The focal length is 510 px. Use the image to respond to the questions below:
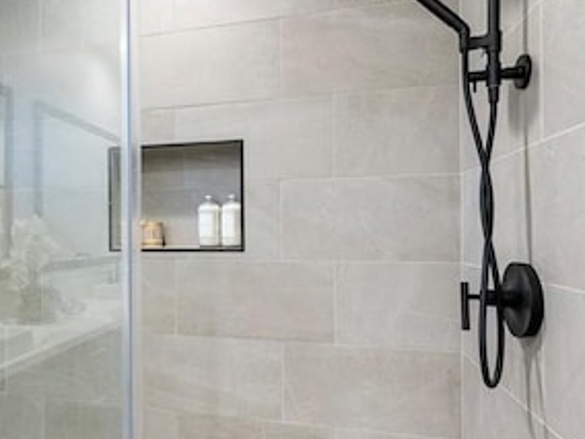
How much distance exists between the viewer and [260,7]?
164 cm

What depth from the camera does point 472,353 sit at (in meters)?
1.49

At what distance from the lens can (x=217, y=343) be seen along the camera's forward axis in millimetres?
1634

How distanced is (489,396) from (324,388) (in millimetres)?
463

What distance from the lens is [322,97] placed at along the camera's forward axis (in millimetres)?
1613

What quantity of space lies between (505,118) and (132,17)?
0.83 m

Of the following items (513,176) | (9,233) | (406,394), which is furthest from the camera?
(406,394)

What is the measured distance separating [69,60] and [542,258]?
100 centimetres

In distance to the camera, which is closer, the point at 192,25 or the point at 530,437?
the point at 530,437

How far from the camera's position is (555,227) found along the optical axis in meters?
1.00

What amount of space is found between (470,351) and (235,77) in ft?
3.44

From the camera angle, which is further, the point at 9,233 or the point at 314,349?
the point at 314,349

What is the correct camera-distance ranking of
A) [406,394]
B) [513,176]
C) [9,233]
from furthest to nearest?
[406,394] > [513,176] > [9,233]

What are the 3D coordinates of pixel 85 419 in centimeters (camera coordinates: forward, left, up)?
(101, 44, -43)

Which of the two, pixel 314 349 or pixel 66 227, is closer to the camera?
pixel 66 227

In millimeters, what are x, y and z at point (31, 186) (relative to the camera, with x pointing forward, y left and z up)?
(993, 557, 71)

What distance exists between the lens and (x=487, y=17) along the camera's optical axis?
1289 millimetres

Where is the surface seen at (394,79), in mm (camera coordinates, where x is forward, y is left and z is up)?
(1597, -271, 407)

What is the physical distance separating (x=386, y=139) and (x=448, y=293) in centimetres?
48

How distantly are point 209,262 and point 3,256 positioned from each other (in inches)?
29.0

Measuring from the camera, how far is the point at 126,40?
0.99m

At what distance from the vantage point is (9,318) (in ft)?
3.29

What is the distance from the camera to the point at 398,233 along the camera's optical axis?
1594 millimetres
